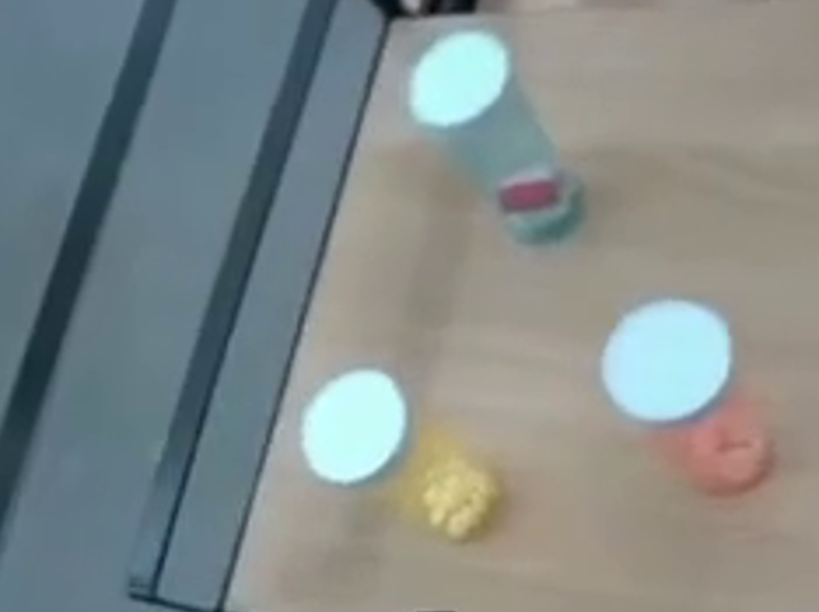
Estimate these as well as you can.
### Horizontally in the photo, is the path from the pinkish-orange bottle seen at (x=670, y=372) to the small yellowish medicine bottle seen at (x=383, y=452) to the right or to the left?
left

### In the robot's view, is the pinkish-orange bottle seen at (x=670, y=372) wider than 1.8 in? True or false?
false

